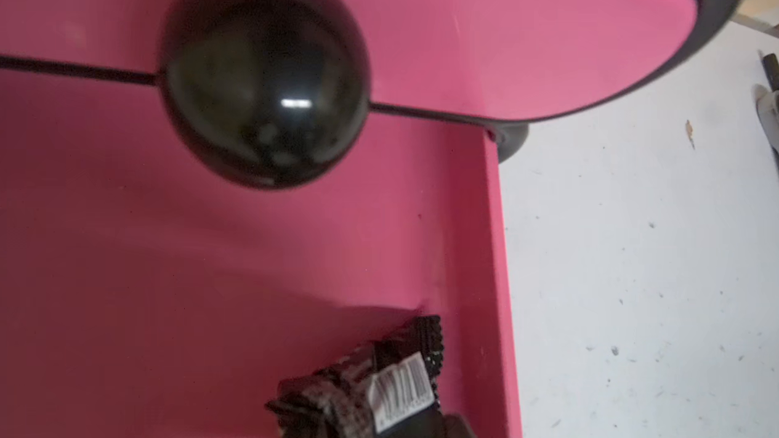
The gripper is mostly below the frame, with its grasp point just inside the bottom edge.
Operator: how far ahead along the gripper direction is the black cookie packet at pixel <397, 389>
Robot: 17 millimeters
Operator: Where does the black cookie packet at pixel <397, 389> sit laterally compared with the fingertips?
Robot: right 5 millimeters
